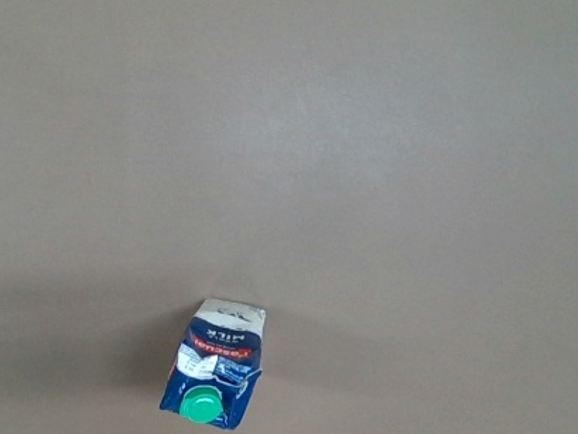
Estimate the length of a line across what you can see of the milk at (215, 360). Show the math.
Real size ~ 7.4 cm
Opposite edges: (177, 349), (260, 375)
Apparent size = sqrt((260 - 177)**2 + (375 - 349)**2) = 87 px
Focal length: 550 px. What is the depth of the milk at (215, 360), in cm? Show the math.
Distance from the camera = focal length * real size / apparent size = 550 * 7.4 / 87 = 46.8 cm
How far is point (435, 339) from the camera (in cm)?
65.4
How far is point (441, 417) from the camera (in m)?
0.666
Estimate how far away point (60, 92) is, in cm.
61.7
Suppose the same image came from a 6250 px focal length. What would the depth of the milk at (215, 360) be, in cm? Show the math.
Distance from the camera = focal length * real size / apparent size = 6250 * 7.4 / 87 = 531.6 cm
